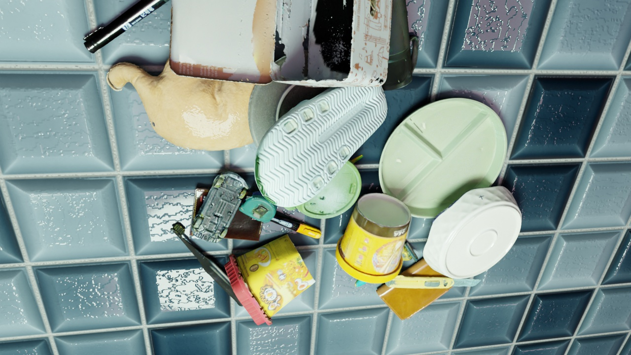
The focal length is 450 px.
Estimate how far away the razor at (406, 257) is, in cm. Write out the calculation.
Edges: (356, 286), (410, 242)
Actual size across the line of sight ≈ 13.7 cm
Size in the image = √((410 − 356)² + (286 − 242)²) = 70 px
Depth = focal length × actual size ÷ size in the image = 450 × 13.7 ÷ 70 = 88.1 cm
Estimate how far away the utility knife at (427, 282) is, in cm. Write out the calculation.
Edges: (389, 281), (475, 285)
Actual size across the line of sight ≈ 17.2 cm
Size in the image = √((475 − 389)² + (285 − 281)²) = 86 px
Depth = focal length × actual size ÷ size in the image = 450 × 17.2 ÷ 86 = 90.0 cm
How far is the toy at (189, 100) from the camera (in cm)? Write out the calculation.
Edges: (106, 82), (248, 121)
Actual size across the line of sight ≈ 20.6 cm
Size in the image = √((248 − 106)² + (121 − 82)²) = 147 px
Depth = focal length × actual size ÷ size in the image = 450 × 20.6 ÷ 147 = 63.1 cm
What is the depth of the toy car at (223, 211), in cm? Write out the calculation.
Edges: (236, 174), (203, 240)
Actual size across the line of sight ≈ 11.9 cm
Size in the image = √((236 − 203)² + (240 − 174)²) = 74 px
Depth = focal length × actual size ÷ size in the image = 450 × 11.9 ÷ 74 = 72.4 cm
